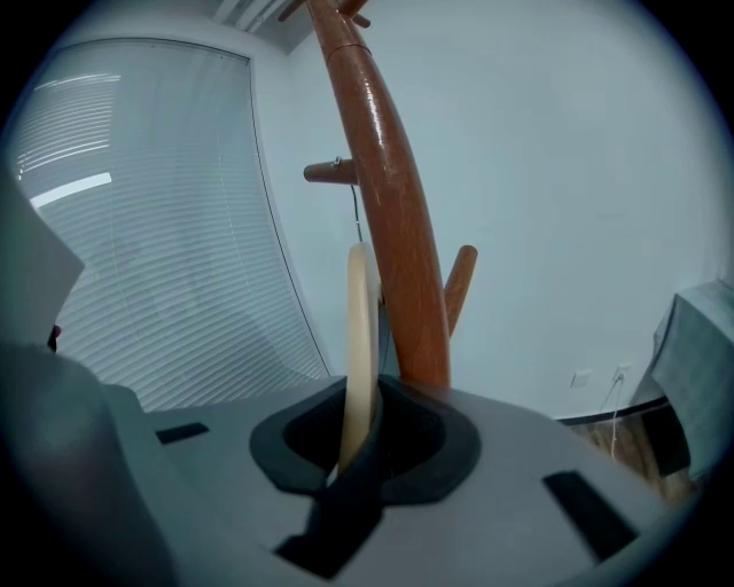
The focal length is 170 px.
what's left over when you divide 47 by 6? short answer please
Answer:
5 left over
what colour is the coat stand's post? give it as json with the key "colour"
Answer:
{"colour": "brown"}
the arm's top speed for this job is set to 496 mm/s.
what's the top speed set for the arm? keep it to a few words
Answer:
496 mm/s
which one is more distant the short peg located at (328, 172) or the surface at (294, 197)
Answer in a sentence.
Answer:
Ranking the short peg located at (328, 172) and the surface at (294, 197) by depth, the farther comes out as the surface at (294, 197).
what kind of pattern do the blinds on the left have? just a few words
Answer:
thin horizontal slats
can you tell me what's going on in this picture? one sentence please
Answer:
a grey garment with a dark collar hangs on a pale hanger from a brown wooden coat stand, with a window with blinds and a plain wall behind it.
